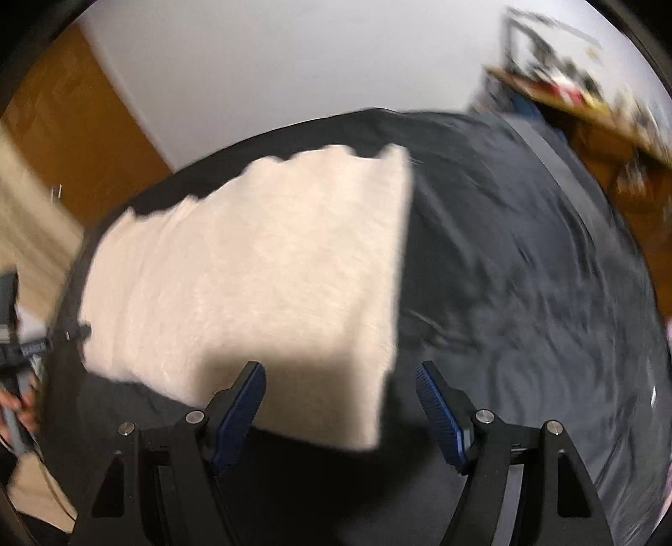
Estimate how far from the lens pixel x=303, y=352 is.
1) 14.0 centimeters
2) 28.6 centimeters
1) 14.0 centimeters
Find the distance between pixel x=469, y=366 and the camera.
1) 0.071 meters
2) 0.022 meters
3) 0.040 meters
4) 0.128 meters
4) 0.128 meters
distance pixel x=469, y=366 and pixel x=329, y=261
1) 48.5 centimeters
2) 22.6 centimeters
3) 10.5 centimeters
3) 10.5 centimeters
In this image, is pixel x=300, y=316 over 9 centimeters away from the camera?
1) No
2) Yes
2) Yes
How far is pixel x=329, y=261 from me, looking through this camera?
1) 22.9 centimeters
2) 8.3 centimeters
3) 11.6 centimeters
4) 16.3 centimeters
4) 16.3 centimeters
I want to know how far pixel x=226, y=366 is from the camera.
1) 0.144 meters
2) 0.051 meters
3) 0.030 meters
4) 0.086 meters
1) 0.144 meters
